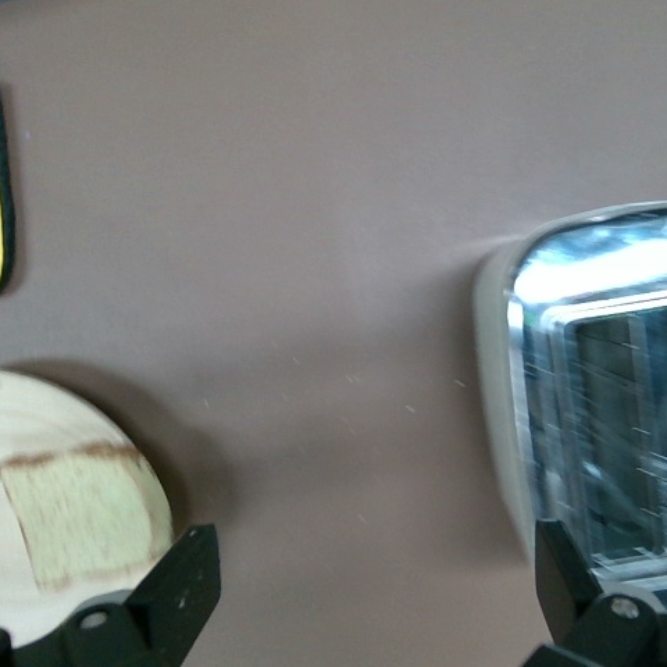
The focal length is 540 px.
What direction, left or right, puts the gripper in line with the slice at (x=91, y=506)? left
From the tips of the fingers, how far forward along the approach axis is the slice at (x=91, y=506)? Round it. 29 cm
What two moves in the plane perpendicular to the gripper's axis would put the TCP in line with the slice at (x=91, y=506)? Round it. left 27 cm / down 12 cm
